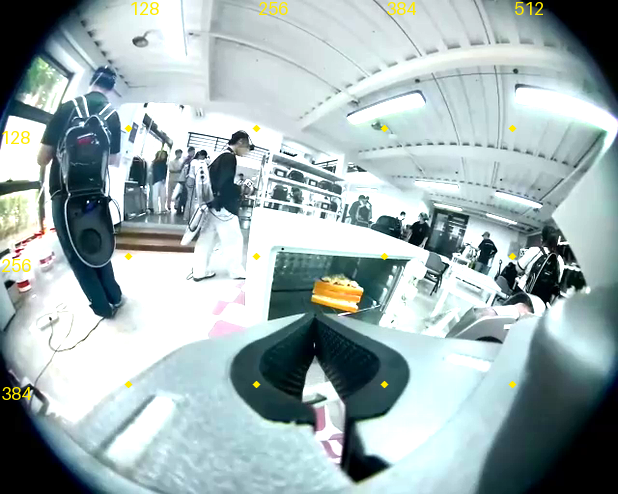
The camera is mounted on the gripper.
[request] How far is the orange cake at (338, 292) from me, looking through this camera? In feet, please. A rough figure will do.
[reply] It's about 1 ft away.
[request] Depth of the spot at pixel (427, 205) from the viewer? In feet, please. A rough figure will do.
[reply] It's roughly 14 ft from the lens.
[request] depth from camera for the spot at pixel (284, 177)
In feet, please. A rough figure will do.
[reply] 9 ft, roughly.
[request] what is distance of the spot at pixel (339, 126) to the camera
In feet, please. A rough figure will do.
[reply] It's about 8 ft away.
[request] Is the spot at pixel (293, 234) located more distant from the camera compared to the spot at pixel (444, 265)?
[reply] No.
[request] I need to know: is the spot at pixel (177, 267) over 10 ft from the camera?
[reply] No.
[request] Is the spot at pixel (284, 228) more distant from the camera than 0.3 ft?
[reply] Yes.
